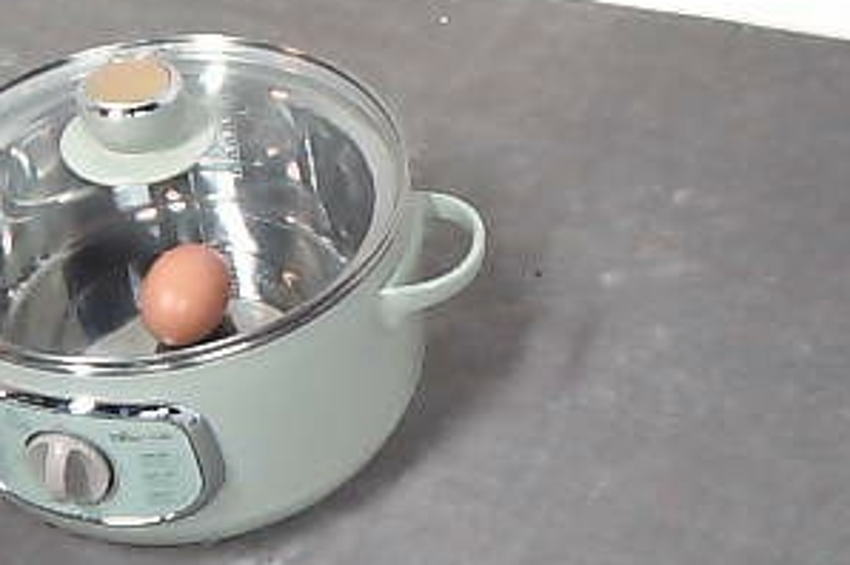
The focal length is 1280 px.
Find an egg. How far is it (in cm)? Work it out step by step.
Pixel: (189, 278)
Opposite edges: (141, 293), (229, 293)
Span in the image = 229 - 141 = 88 px
Physical span ~ 4.4 cm
Depth = focal length * physical span / span in the image = 1280 * 4.4 / 88 = 64.0 cm
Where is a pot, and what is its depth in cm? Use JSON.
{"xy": [29, 221], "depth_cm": 66.1}
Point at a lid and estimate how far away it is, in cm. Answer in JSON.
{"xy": [132, 149], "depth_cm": 56.3}
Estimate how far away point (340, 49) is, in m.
0.895
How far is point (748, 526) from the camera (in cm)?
59.5
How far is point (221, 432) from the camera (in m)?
0.540
